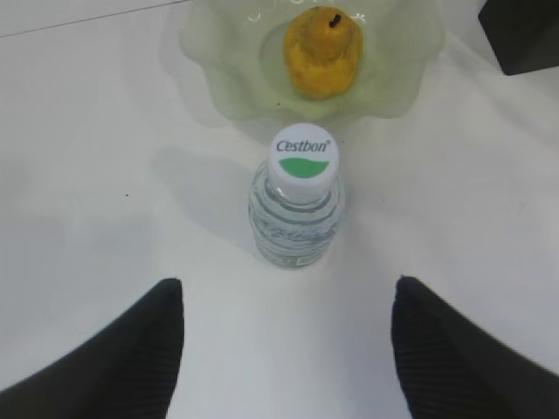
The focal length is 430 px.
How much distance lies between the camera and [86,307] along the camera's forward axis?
338 millimetres

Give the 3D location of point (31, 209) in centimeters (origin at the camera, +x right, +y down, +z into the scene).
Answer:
(-20.8, 1.2, 36.3)

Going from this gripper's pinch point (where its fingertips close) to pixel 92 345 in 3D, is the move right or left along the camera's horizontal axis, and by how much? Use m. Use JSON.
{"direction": "left", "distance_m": 0.039}

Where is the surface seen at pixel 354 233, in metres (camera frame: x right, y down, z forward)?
(0.062, 0.031, 0.357)

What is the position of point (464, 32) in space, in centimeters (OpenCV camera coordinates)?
(17.8, -15.8, 42.0)

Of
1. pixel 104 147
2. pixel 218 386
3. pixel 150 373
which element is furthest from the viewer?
pixel 104 147

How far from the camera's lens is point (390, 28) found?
1.296 ft

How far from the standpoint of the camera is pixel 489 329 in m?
0.33

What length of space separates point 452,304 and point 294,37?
0.819 feet

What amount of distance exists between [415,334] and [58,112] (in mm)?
387

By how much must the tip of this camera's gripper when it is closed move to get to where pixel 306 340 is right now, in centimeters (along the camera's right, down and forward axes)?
(1.8, 7.9, 21.0)

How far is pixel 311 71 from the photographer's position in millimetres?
353

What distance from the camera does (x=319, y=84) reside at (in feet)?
1.18

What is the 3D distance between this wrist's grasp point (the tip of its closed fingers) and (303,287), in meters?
0.23

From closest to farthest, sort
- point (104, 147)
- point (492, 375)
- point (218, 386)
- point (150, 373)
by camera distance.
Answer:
1. point (492, 375)
2. point (150, 373)
3. point (218, 386)
4. point (104, 147)

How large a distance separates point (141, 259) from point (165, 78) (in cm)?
17.0

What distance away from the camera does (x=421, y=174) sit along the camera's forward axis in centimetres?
37.4

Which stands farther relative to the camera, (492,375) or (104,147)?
(104,147)

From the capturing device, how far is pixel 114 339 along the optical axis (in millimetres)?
86

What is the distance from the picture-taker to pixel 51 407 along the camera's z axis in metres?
0.06

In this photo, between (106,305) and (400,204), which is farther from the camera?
(400,204)

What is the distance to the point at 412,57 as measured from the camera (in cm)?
36.6

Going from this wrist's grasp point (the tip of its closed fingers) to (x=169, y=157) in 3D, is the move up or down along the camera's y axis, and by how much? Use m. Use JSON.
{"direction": "up", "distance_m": 0.066}

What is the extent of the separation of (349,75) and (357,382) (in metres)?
0.24

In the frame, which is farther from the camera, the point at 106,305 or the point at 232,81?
the point at 232,81

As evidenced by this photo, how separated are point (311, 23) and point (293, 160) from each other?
0.19m

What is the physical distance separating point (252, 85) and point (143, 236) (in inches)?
6.61
